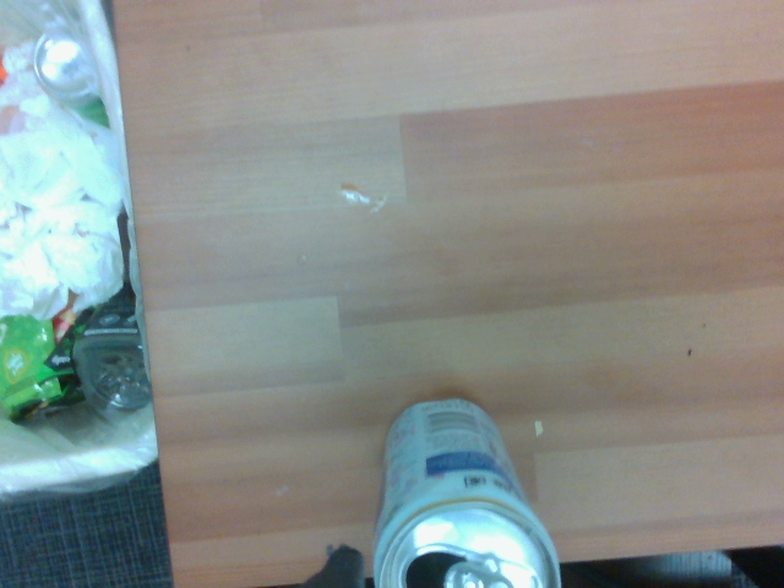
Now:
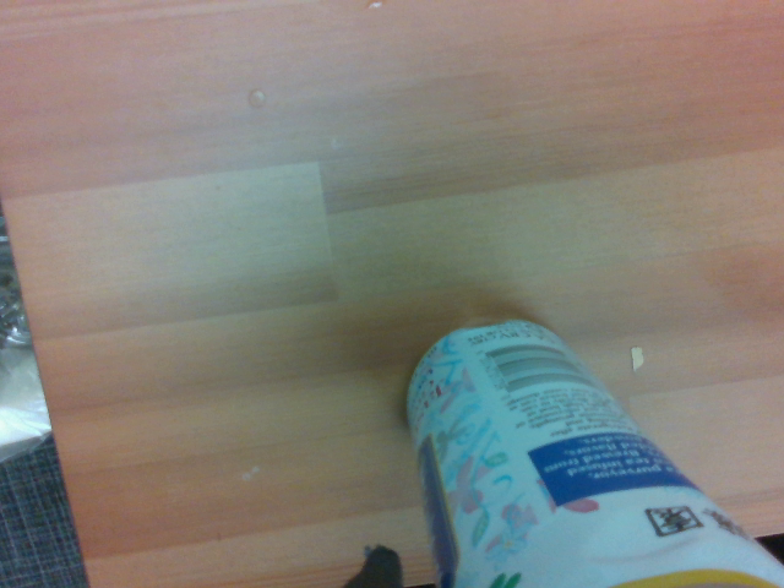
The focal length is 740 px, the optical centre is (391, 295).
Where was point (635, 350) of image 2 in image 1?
[537, 423]
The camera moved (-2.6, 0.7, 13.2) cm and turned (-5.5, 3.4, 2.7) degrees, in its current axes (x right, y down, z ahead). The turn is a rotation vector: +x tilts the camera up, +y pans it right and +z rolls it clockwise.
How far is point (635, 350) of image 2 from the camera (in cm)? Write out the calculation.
Match in image 1: (537, 423)
Lens distortion: small
Without the rotation = (537, 423) rotated by (5.5, -3.4, -2.7) degrees = (495, 344)
Shift in x = 495 - 635 = -140 px
Pixels from centre = 495 - 391 = 104 px
Depth = (focal length × move right - pixels from centre × move ahead) / shift = (740 × (-2.6) - 104 × 13.2) / (-140) = (-1924 - 1372.8) / (-140) = -3296.8 / (-140) = 23.5 cm
